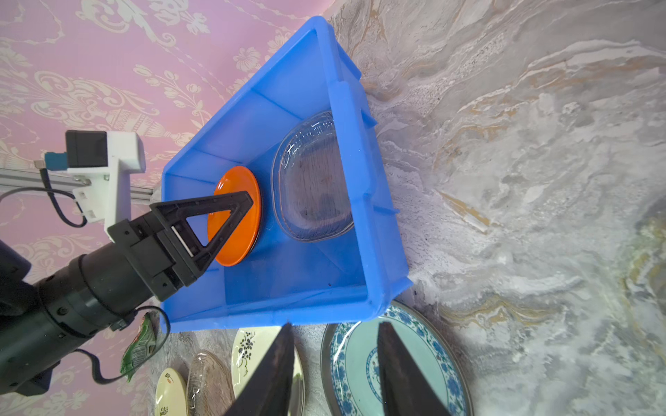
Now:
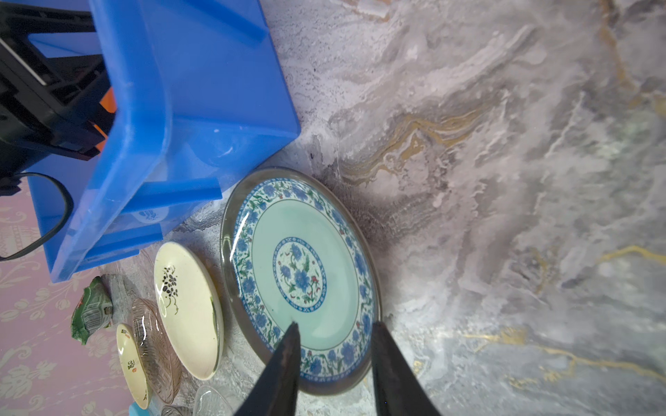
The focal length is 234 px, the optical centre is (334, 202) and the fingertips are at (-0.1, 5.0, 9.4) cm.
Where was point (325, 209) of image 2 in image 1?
[426, 337]
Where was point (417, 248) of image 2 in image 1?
[498, 386]
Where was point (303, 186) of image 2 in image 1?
[411, 317]
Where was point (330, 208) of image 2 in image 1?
[432, 339]
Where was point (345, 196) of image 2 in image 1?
[441, 330]
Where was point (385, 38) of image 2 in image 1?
[483, 243]
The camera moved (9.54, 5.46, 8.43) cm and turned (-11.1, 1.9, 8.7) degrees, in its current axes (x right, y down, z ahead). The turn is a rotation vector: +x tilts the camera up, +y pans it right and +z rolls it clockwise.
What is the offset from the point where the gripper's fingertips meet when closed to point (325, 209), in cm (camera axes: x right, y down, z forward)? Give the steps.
Match in image 1: (426, 337)
Lens distortion: small
With the camera's turn undone = (426, 337) rotated by (11.1, -1.9, -8.7) degrees = (425, 268)
Parallax in x = 425 - 325 = 100 px
Pixels from centre = 425 - 334 = 91 px
Depth = (focal length * move right - pixels from centre * move ahead) / parallax = (234 * 9.54 - 91 * 8.43) / 100 = (2232.36 - 767.13) / 100 = 1465.23 / 100 = 14.7 cm
Right of the camera = (x - centre x) * depth / focal length = (325 - 334) * 14.7 / 234 = -0.6 cm
Down from the camera = (y - centre y) * depth / focal length = (209 - 202) * 14.7 / 234 = 0.4 cm
Offset = (right, down, depth) - fingertips = (-0.6, 0.4, 14.7) - (-0.1, 5.0, 9.4) = (-0.5, -4.6, 5.3) cm
Would the fingertips close on that exact spot? no
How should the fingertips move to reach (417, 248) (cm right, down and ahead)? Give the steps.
Match in image 1: (498, 386)
Lens distortion: small
With the camera's turn undone = (498, 386) rotated by (11.1, -1.9, -8.7) degrees = (489, 297)
Parallax in x = 489 - 417 = 72 px
Pixels from centre = 489 - 334 = 155 px
Depth = (focal length * move right - pixels from centre * move ahead) / parallax = (234 * 9.54 - 155 * 8.43) / 72 = (2232.36 - 1306.65) / 72 = 925.71 / 72 = 12.9 cm
Right of the camera: about 4.5 cm
Down from the camera: about 2.3 cm
Offset = (right, down, depth) - fingertips = (4.5, 2.3, 12.9) - (-0.1, 5.0, 9.4) = (4.6, -2.7, 3.5) cm
Would the fingertips close on that exact spot? no
